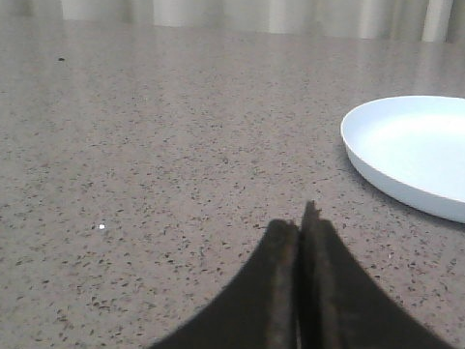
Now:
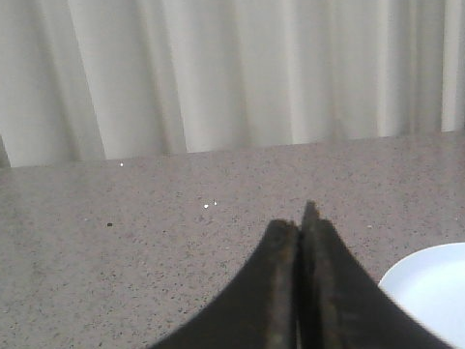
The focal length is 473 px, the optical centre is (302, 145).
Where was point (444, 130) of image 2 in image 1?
[424, 39]
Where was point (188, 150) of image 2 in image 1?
[156, 25]
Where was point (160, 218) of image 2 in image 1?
[119, 63]
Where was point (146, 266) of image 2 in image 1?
[98, 91]
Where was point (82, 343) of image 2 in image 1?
[16, 134]
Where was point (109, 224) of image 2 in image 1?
[60, 61]
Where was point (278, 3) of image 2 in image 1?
out of view
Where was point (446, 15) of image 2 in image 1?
out of view
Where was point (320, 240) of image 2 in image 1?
on the gripper
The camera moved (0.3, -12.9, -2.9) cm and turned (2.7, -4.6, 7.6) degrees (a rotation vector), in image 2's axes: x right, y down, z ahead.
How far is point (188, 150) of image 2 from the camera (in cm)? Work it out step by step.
In image 1: (156, 25)
Lens distortion: small
Corrected for the turn = (156, 25) rotated by (-2.7, 4.6, -7.6) degrees = (185, 68)
Parallax in y = 68 - 150 = -82 px
Pixels from centre = 68 - 145 = -77 px
Depth = (focal length * move down - pixels from centre * move ahead) / parallax = (473 * (-12.9) - (-77) * (-2.9)) / (-82) = (-6101.7 - 223.3) / (-82) = -6325 / (-82) = 77.1 cm
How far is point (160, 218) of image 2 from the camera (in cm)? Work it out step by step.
In image 1: (119, 63)
Lens distortion: small
Corrected for the turn = (119, 63) rotated by (-2.7, 4.6, -7.6) degrees = (155, 109)
Parallax in y = 109 - 218 = -109 px
Pixels from centre = 109 - 145 = -36 px
Depth = (focal length * move down - pixels from centre * move ahead) / parallax = (473 * (-12.9) - (-36) * (-2.9)) / (-109) = (-6101.7 - 104.4) / (-109) = -6206.1 / (-109) = 56.9 cm
